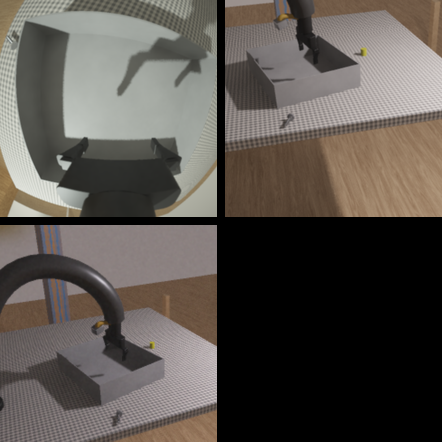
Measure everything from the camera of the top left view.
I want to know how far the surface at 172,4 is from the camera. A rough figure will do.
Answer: 13 centimeters
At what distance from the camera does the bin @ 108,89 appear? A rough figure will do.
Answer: 18 centimeters
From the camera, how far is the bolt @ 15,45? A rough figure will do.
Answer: 13 centimeters
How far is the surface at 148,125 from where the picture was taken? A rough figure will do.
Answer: 21 centimeters
